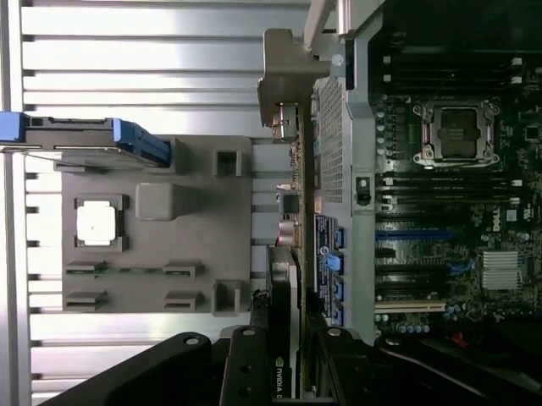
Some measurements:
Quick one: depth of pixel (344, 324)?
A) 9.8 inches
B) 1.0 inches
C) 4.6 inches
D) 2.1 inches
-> A) 9.8 inches
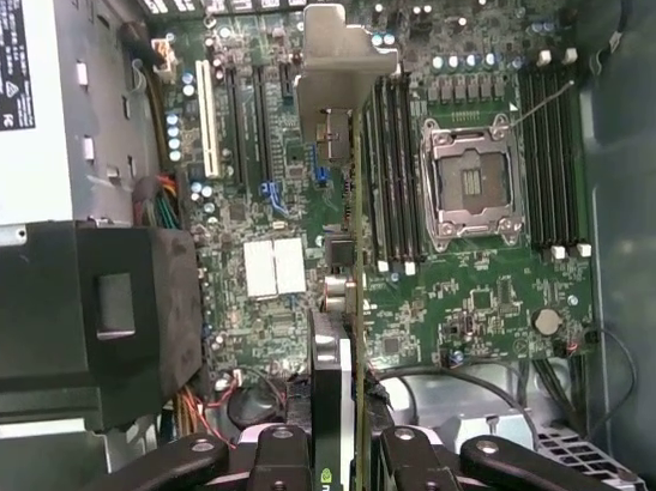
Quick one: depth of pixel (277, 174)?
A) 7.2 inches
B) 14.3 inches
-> B) 14.3 inches
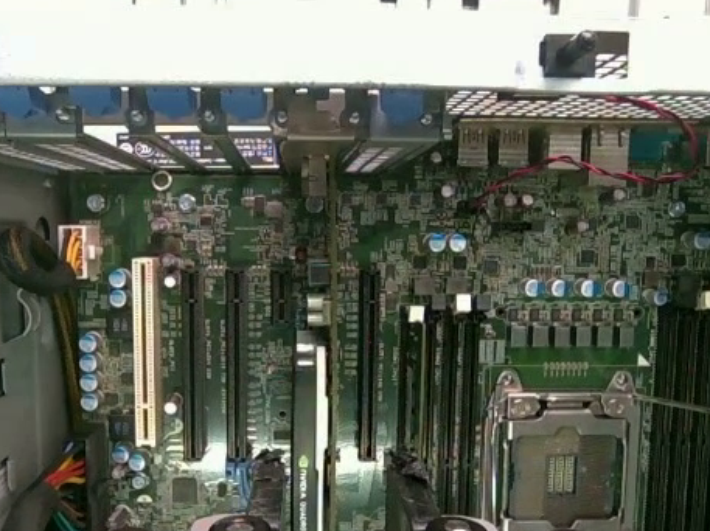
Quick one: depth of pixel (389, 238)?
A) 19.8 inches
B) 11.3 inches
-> B) 11.3 inches
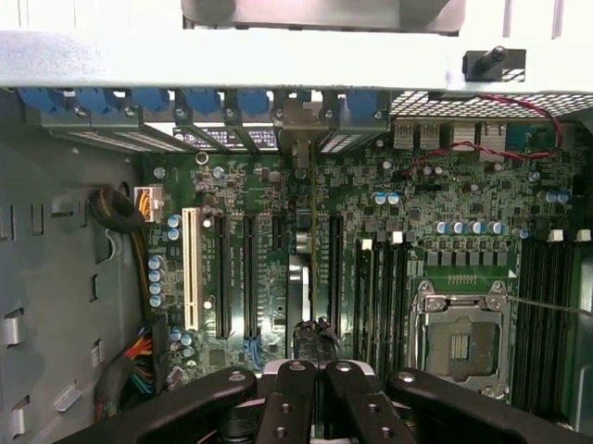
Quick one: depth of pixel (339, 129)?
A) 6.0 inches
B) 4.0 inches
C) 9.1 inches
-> A) 6.0 inches
